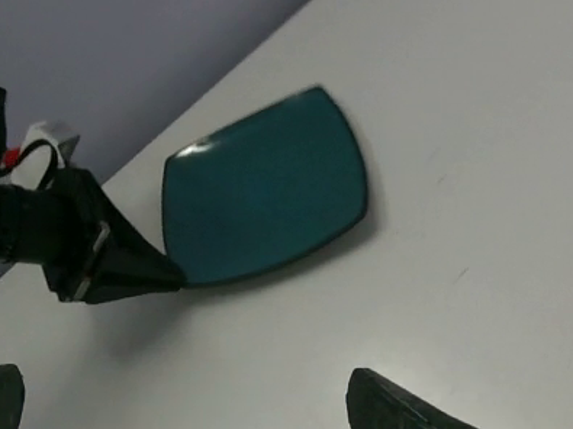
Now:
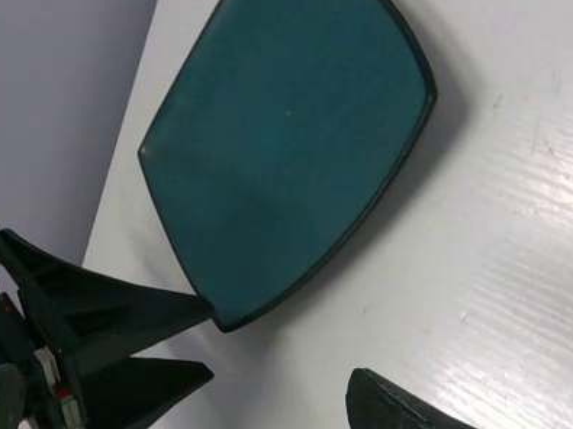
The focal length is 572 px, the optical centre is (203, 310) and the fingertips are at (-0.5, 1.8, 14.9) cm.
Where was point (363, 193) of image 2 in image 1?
[303, 246]
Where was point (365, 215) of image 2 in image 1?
[297, 259]
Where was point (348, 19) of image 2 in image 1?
[336, 154]
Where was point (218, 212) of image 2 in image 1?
[207, 217]
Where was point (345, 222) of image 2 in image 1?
[285, 256]
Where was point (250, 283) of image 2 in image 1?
[207, 266]
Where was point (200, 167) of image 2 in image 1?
[207, 187]
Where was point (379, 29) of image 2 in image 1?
[350, 167]
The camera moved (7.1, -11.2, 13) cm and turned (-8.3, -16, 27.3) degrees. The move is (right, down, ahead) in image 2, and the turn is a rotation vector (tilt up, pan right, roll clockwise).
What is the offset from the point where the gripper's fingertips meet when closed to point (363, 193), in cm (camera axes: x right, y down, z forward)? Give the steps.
Same point in image 1: (303, 246)
Lens distortion: small
Corrected for the turn = (303, 246) rotated by (8.3, 16, -27.3) degrees = (413, 69)
Disparity in y = 69 - 193 = -124 px
Pixels from centre = 69 - 310 = -241 px
Depth = (focal length * move down - pixels from centre * move ahead) / disparity = (572 * (-11.2) - (-241) * 13) / (-124) = (-6406.4 - (-3133)) / (-124) = -3273.4 / (-124) = 26.4 cm
Right of the camera = (x - centre x) * depth / focal length = (363 - 203) * 26.4 / 572 = 7.4 cm
Down from the camera = (y - centre y) * depth / focal length = (193 - 310) * 26.4 / 572 = -5.4 cm
Offset = (right, down, depth) - fingertips = (7.4, -5.4, 26.4) - (-0.5, 1.8, 14.9) = (7.9, -7.2, 11.5) cm
Would the fingertips close on that exact spot? no
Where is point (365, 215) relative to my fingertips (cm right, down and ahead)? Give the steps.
Same point in image 1: (297, 259)
Lens distortion: small
Corrected for the turn = (297, 259) rotated by (8.3, 16, -27.3) degrees = (413, 86)
Disparity in y = 86 - 215 = -129 px
Pixels from centre = 86 - 310 = -224 px
Depth = (focal length * move down - pixels from centre * move ahead) / disparity = (572 * (-11.2) - (-224) * 13) / (-129) = (-6406.4 - (-2912)) / (-129) = -3494.4 / (-129) = 27.1 cm
Right of the camera = (x - centre x) * depth / focal length = (365 - 203) * 27.1 / 572 = 7.7 cm
Down from the camera = (y - centre y) * depth / focal length = (215 - 310) * 27.1 / 572 = -4.5 cm
Offset = (right, down, depth) - fingertips = (7.7, -4.5, 27.1) - (-0.5, 1.8, 14.9) = (8.2, -6.3, 12.2) cm
Would the fingertips close on that exact spot? no
